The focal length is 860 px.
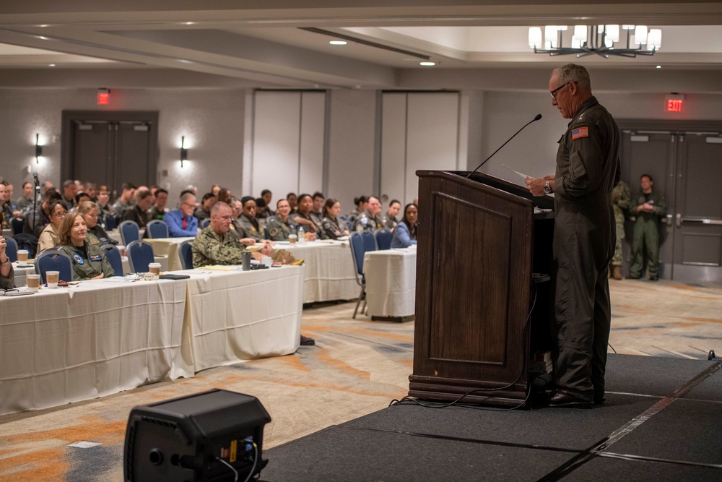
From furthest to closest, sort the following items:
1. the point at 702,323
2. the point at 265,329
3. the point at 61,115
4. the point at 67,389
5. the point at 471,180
the point at 61,115, the point at 702,323, the point at 265,329, the point at 67,389, the point at 471,180

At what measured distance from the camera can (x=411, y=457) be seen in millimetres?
3002

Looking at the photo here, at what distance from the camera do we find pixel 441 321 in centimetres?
383

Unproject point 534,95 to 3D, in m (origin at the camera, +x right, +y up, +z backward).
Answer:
(2.81, 2.36, -13.95)

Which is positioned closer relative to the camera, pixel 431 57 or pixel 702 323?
pixel 702 323

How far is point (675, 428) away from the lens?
3.40m

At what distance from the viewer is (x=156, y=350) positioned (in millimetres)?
5762

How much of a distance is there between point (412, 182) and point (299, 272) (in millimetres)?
7023

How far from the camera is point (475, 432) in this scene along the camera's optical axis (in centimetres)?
333

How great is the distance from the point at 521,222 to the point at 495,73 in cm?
982

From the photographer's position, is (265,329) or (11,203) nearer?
(265,329)

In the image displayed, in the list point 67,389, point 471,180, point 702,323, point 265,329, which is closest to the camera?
point 471,180

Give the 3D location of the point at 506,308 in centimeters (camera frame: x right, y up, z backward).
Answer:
(63, -29, -371)

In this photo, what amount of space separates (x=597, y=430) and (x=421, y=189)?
1.28 m

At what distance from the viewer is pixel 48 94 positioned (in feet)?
54.4

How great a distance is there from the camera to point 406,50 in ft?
36.6

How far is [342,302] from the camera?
1024cm

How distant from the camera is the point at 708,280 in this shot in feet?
44.3

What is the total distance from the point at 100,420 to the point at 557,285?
2.67 metres

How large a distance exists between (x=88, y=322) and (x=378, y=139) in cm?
928

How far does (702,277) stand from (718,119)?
2466mm

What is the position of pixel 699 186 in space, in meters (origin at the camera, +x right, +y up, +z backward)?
(5.31, 0.86, -13.51)

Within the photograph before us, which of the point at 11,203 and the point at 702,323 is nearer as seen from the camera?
the point at 702,323
